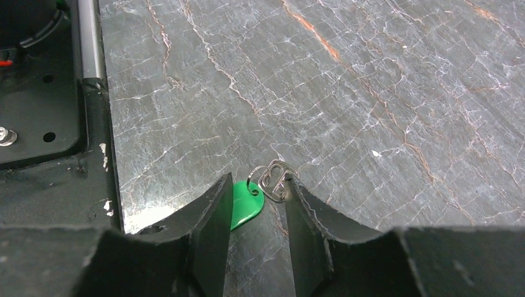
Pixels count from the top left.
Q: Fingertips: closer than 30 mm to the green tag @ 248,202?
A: Yes
